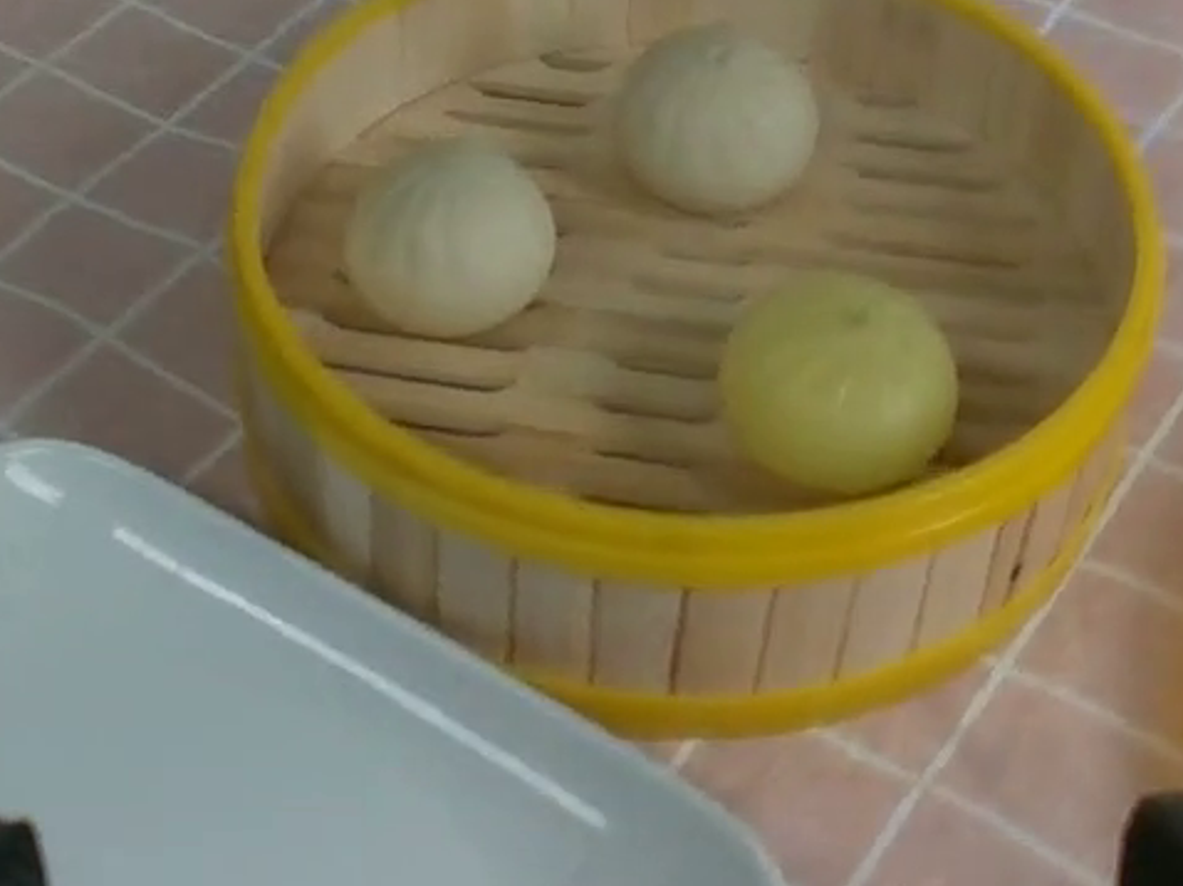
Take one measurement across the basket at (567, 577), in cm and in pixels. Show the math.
Physical size: about 20.3 cm
Opposite edges: (241, 330), (1152, 330)
Size in the image = 1152 - 241 = 911 px
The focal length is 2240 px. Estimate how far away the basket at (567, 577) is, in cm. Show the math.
Distance = focal length * physical size / size in the image = 2240 * 20.3 / 911 = 49.9 cm
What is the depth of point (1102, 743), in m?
0.502
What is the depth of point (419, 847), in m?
0.478
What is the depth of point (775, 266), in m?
0.571
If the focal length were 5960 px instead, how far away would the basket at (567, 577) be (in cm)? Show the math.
Distance = focal length * physical size / size in the image = 5960 * 20.3 / 911 = 132.8 cm
